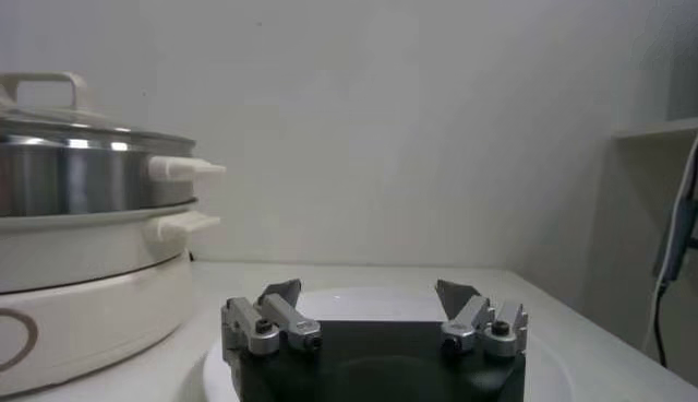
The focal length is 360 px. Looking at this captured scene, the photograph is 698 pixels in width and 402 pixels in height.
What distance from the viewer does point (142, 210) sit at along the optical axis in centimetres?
33.4

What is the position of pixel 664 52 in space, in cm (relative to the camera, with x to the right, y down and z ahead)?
(61.4, -29.4, 69.9)

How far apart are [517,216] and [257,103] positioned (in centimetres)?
56.8

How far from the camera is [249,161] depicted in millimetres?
699

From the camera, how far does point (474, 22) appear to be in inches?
26.69

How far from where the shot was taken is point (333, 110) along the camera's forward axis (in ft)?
2.270

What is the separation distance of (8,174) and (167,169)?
0.363ft

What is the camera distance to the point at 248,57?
2.221 ft

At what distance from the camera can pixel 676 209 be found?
0.509m

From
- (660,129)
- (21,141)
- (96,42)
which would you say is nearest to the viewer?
(21,141)

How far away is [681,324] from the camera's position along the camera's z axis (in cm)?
75.3

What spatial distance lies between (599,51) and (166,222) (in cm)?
81.2

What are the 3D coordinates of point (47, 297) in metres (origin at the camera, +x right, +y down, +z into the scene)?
(-0.247, 0.077, 0.286)

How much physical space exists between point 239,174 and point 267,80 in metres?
0.189

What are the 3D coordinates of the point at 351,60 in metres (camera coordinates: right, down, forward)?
(-0.002, -0.271, 0.681)

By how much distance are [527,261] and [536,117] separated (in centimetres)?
29.4

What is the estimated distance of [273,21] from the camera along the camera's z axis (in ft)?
2.198

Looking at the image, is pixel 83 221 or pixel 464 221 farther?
pixel 464 221

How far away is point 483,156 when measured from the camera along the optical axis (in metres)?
0.713

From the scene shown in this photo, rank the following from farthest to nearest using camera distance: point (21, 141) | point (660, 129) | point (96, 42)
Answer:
point (96, 42), point (660, 129), point (21, 141)

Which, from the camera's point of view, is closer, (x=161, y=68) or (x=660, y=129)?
(x=660, y=129)

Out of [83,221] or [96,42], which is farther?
[96,42]

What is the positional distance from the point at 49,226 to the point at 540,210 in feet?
2.532
